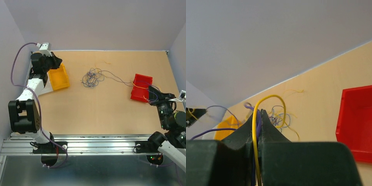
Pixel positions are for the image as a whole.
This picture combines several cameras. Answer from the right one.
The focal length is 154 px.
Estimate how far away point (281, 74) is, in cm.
81.5
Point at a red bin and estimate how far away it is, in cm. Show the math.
Pixel: (365, 120)
Opposite edges: (362, 87), (362, 161)
Apparent size = 161 − 87 = 74 px
Real size ≈ 17.9 cm
Depth = focal length × real size / apparent size = 154 × 17.9 / 74 = 37.3 cm
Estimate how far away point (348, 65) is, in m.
0.59
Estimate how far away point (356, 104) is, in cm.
42.4
